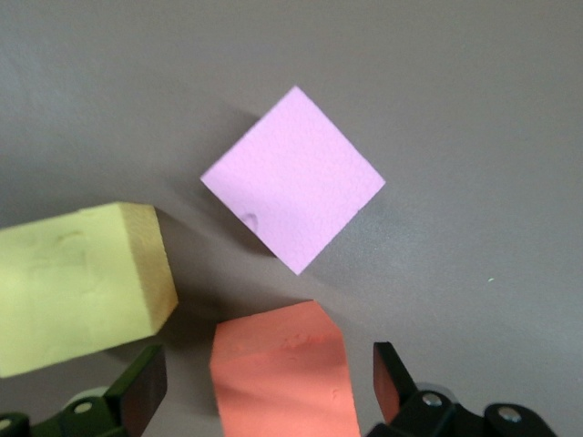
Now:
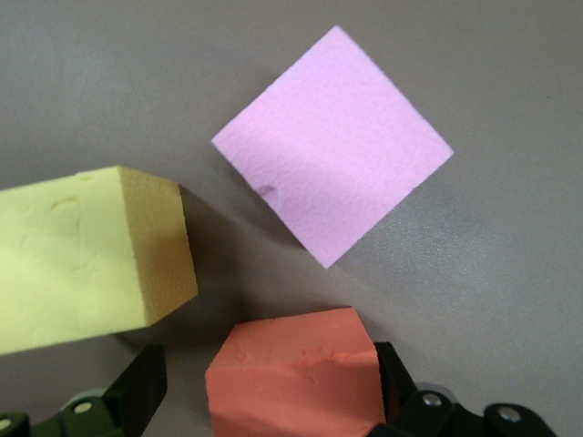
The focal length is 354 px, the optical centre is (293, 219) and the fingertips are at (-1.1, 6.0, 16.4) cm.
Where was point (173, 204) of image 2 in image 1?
[153, 225]
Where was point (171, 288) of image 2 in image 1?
[162, 300]
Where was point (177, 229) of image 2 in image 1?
[158, 248]
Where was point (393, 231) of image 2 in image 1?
[340, 237]
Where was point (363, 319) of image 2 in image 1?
[325, 309]
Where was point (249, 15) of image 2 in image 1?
[209, 57]
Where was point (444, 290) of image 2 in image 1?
[381, 281]
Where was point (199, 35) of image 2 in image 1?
[164, 73]
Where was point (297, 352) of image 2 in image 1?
[280, 340]
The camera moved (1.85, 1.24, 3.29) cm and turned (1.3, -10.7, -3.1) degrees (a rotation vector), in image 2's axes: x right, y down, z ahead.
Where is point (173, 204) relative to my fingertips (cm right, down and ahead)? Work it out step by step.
In image 1: (153, 225)
Lens distortion: small
Corrected for the turn = (153, 225) rotated by (-1.3, 10.7, 3.1) degrees = (225, 227)
Shift in x = 225 − 173 = 52 px
Pixels from centre = 225 − 293 = -68 px
Depth = (focal length × move right − pixels from centre × move ahead) / shift = (354 × 1.85 − (-68) × 3.29) / 52 = (654.9 − (-223.72)) / 52 = 878.62 / 52 = 16.9 cm
Right of the camera = (x − centre x) × depth / focal length = (173 − 293) × 16.9 / 354 = -5.7 cm
Down from the camera = (y − centre y) × depth / focal length = (204 − 219) × 16.9 / 354 = -0.7 cm
Offset = (right, down, depth) − fingertips = (-5.7, -0.7, 16.9) − (-1.1, 6.0, 16.4) = (-4.6, -6.7, 0.5) cm
Is that point where the fingertips would close? no
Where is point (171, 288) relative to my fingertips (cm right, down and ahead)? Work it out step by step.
In image 1: (162, 300)
Lens distortion: small
Corrected for the turn = (162, 300) rotated by (-1.3, 10.7, 3.1) degrees = (228, 299)
Shift in x = 228 − 171 = 57 px
Pixels from centre = 228 − 293 = -65 px
Depth = (focal length × move right − pixels from centre × move ahead) / shift = (354 × 1.85 − (-65) × 3.29) / 57 = (654.9 − (-213.85)) / 57 = 868.75 / 57 = 15.2 cm
Right of the camera = (x − centre x) × depth / focal length = (171 − 293) × 15.2 / 354 = -5.2 cm
Down from the camera = (y − centre y) × depth / focal length = (288 − 219) × 15.2 / 354 = 3.0 cm
Offset = (right, down, depth) − fingertips = (-5.2, 3.0, 15.2) − (-1.1, 6.0, 16.4) = (-4.1, -3.0, -1.2) cm
Is that point where the fingertips would close? no
